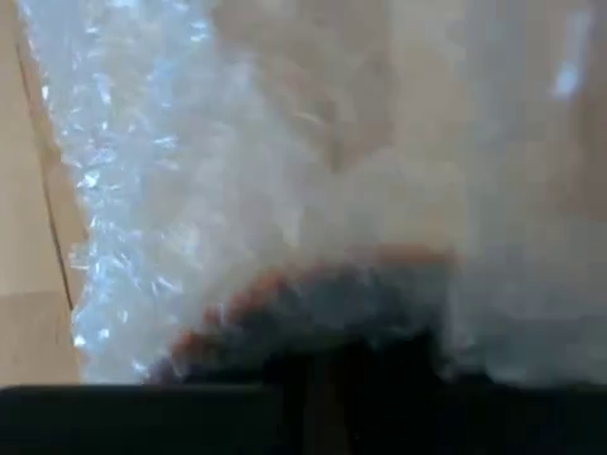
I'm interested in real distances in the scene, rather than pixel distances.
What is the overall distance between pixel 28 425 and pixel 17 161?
4.31 inches

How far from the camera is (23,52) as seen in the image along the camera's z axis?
0.108 metres

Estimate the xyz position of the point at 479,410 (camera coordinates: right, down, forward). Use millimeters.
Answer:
(16, 17, 39)

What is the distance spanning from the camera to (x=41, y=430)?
0.033 meters

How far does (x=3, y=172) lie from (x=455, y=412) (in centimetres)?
13.3

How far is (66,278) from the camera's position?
0.409 ft

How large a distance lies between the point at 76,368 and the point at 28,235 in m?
0.047

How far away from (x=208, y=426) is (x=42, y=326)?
124 mm

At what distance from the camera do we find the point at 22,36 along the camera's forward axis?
0.107 metres

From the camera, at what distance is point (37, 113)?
0.368ft

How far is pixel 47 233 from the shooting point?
0.121 metres

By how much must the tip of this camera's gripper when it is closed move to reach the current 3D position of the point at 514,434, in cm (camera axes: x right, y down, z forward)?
(1.4, -0.1, -7.4)

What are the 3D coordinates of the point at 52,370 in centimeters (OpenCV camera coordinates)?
(-8.5, 4.8, 13.2)

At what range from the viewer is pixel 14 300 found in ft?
0.412

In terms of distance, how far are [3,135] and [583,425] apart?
14.2cm

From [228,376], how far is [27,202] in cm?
9.9

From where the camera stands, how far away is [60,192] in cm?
11.8

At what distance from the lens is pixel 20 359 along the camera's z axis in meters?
0.130

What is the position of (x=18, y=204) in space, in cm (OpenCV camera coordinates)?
(-8.7, -0.7, 11.8)

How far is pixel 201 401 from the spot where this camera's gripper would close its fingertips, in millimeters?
78
